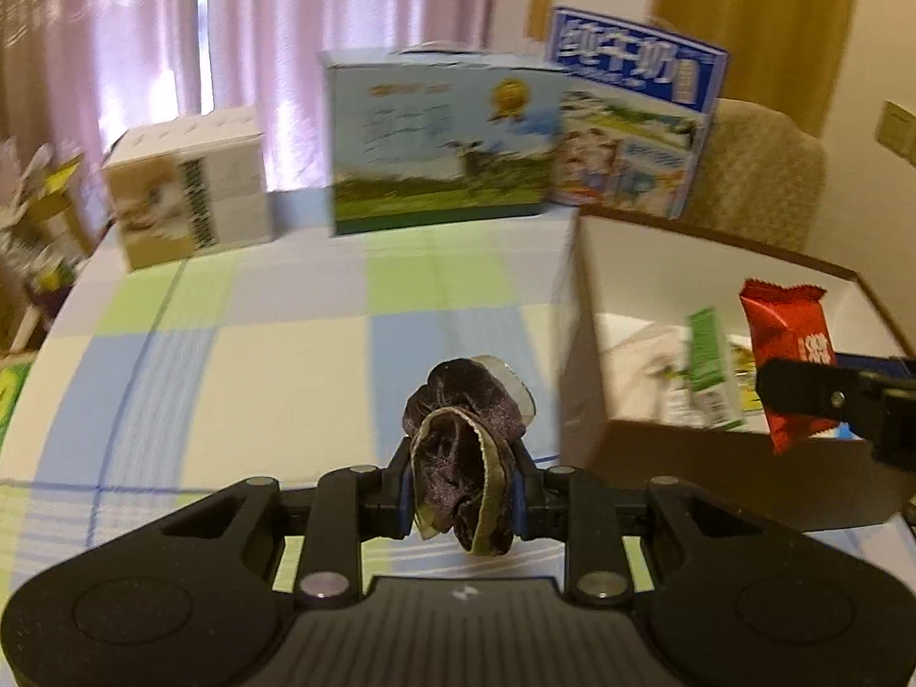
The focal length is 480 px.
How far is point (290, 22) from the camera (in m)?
1.088
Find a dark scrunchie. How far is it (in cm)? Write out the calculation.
Pixel: (462, 421)
Edges: (411, 449), (514, 461)
Apparent span = √((514 - 411)² + (461 - 449)²) = 104 px
Physical span ≈ 2.9 cm
Depth = focal length × physical span / apparent span = 480 × 2.9 / 104 = 13.4 cm
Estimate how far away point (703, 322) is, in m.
0.402
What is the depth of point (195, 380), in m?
0.356
